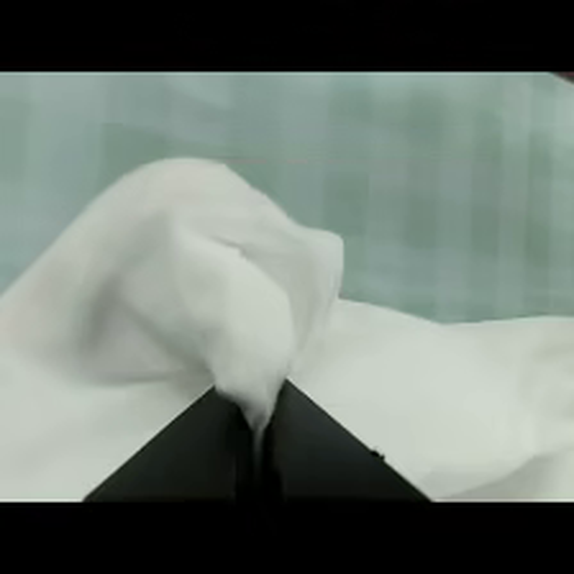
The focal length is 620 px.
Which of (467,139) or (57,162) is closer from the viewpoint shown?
(57,162)

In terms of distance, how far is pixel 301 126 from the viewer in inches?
16.00

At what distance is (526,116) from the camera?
1.782ft

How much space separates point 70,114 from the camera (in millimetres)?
323

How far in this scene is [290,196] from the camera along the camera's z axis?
40.1cm

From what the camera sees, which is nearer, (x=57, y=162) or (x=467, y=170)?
(x=57, y=162)

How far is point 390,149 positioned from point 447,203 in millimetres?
70

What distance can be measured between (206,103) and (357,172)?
12.2 centimetres

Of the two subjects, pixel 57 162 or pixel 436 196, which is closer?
pixel 57 162

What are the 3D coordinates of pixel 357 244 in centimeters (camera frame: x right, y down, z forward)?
(6.3, -3.7, 43.1)

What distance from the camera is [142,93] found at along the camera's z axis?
34.6cm

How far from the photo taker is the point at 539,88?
21.86 inches

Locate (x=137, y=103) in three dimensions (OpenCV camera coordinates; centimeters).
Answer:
(-7.3, -10.8, 34.4)

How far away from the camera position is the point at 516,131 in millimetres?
535

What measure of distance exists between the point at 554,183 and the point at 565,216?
33 mm

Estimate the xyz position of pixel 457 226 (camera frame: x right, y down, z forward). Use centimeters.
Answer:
(15.1, -5.6, 49.0)

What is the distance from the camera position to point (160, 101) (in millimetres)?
352

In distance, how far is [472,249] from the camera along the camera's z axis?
500 millimetres

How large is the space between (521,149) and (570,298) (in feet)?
0.486

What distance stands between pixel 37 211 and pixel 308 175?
0.177 meters

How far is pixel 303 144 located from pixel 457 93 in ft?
0.546
